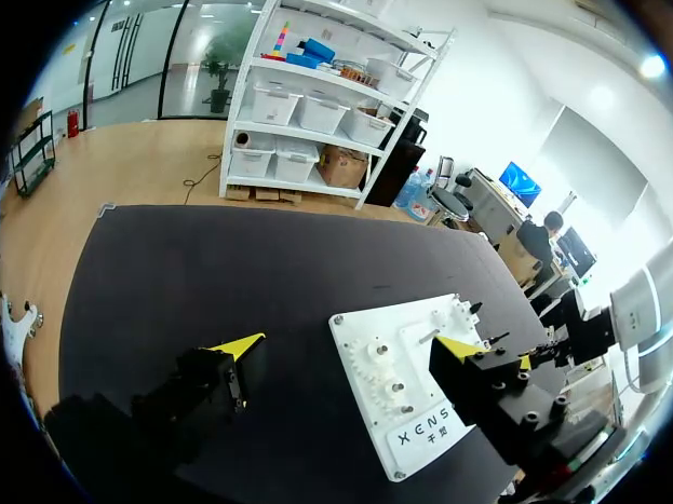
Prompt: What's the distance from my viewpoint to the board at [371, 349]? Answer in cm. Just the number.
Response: 28.0

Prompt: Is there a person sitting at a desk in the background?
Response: Yes

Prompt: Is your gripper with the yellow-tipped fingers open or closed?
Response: Open

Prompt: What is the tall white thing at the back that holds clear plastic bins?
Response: A shelving unit

